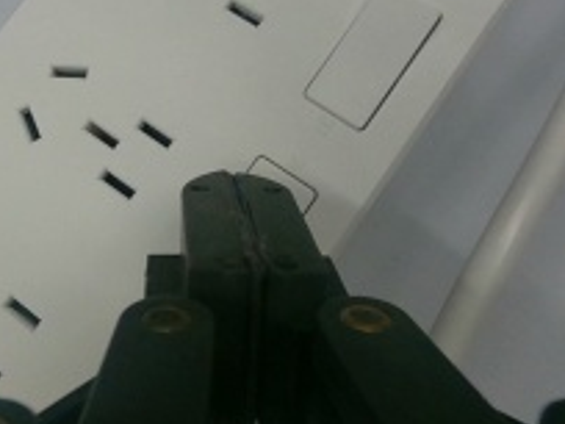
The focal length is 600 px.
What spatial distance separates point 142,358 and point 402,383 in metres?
0.027

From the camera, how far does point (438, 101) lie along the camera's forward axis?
12.2cm

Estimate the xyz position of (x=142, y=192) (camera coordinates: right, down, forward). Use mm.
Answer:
(-28, -4, 117)

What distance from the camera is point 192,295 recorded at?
7.6 centimetres

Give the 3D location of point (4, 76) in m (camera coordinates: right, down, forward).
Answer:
(-0.060, -0.029, 0.122)

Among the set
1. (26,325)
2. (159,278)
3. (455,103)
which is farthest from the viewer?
(455,103)

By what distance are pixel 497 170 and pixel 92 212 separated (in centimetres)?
9.1

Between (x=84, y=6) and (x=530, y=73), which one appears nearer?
(x=84, y=6)

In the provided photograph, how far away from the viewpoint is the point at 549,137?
0.396 feet

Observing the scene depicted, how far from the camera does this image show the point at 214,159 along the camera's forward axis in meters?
0.118

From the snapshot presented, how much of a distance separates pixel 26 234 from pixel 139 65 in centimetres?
4.2

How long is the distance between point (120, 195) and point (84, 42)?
3.5cm

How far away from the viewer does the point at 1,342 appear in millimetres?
111

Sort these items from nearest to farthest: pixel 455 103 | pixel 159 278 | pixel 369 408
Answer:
pixel 369 408, pixel 159 278, pixel 455 103

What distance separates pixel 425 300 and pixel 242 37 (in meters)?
0.070

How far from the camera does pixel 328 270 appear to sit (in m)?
0.077

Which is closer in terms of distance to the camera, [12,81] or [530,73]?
[12,81]

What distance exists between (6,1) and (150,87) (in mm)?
64

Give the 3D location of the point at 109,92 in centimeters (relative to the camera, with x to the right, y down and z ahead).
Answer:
(-3.6, -2.5, 12.1)

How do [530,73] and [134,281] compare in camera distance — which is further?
[530,73]

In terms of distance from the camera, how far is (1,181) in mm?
117

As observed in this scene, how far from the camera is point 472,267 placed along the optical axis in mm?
114

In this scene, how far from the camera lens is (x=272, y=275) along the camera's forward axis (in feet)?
0.245
